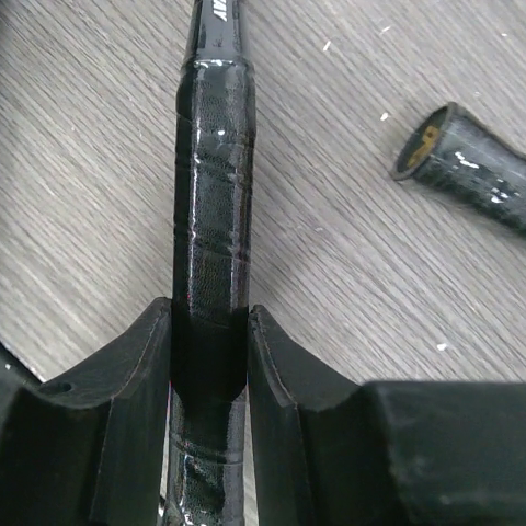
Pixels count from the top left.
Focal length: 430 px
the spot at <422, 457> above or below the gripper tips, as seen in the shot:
below
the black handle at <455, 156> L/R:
right
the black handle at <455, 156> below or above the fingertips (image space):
above
